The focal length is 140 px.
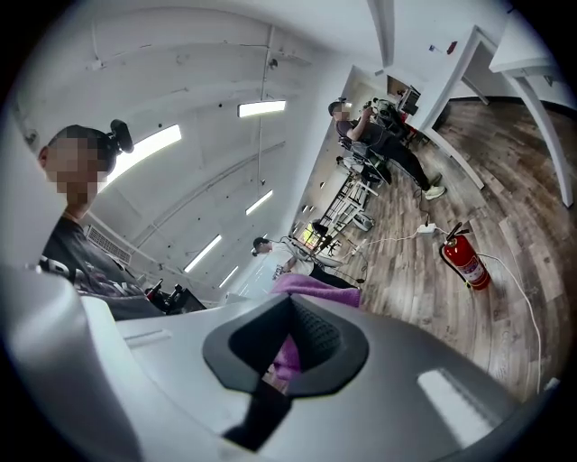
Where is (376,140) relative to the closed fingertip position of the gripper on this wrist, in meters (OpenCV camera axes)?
(0.919, -0.991, 1.080)

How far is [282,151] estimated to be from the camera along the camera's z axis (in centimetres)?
420.6

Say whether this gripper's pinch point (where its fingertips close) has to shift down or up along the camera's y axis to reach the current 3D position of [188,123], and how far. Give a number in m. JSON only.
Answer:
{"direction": "up", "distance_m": 1.661}

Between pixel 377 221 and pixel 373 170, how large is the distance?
1.884m

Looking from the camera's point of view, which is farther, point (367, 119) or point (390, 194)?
point (390, 194)

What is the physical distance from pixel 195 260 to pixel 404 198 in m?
4.321

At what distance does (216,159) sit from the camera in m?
2.448

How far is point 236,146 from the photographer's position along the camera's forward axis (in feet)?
8.762

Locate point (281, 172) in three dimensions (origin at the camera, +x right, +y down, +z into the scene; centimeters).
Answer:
(-37.2, -199.0, 478.2)

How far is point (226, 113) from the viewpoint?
6.282ft

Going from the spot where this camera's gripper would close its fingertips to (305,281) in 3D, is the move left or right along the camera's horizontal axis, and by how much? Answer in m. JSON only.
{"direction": "right", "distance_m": 0.025}

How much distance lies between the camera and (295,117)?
10.651 feet

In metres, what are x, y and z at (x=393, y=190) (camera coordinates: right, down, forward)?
(2.164, -0.773, 2.463)

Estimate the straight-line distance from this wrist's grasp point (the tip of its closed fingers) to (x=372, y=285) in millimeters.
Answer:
1792

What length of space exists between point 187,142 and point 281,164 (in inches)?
128.90

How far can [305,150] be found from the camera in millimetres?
3914

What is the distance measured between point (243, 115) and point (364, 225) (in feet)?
9.673

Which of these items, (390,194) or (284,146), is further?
(284,146)

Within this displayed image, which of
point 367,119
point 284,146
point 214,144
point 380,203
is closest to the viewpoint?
point 367,119

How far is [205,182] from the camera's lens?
8.357 ft

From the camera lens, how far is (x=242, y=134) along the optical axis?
2.565 metres

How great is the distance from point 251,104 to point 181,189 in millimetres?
1973

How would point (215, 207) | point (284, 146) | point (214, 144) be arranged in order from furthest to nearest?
point (284, 146) → point (215, 207) → point (214, 144)

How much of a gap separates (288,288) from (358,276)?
216.1 centimetres

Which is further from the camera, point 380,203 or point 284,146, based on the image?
point 284,146

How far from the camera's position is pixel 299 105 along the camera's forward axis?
9.556 ft

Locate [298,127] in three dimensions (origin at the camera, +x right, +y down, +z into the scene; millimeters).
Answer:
(201, -2875, 3430)
